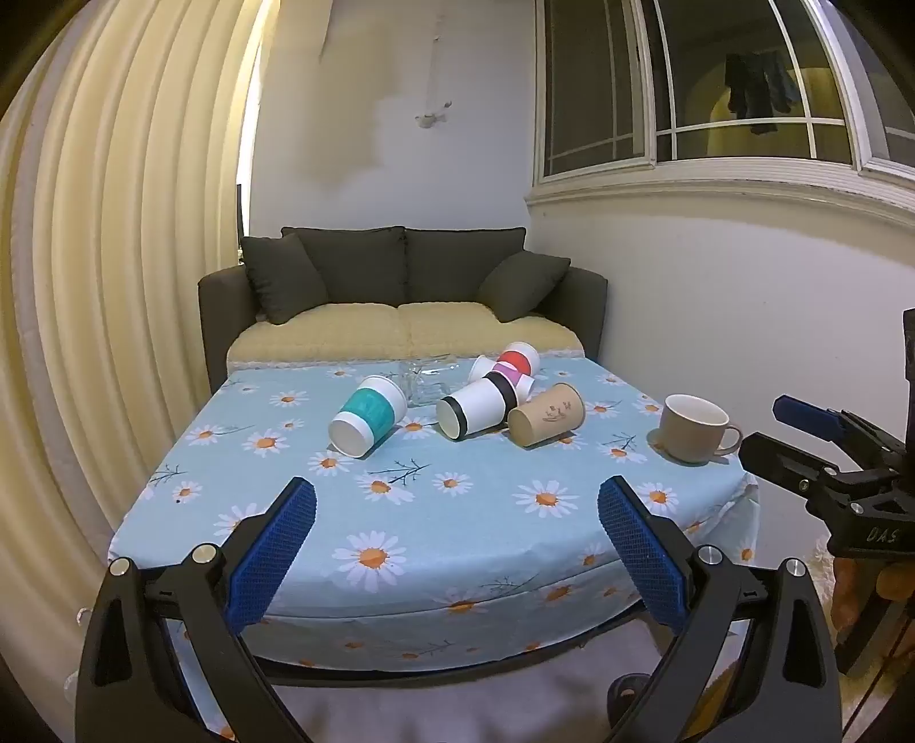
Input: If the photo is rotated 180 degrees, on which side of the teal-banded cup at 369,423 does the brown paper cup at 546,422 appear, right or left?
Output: left
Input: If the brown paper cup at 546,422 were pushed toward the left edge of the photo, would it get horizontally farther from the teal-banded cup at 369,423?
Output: no
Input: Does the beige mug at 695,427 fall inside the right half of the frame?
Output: yes
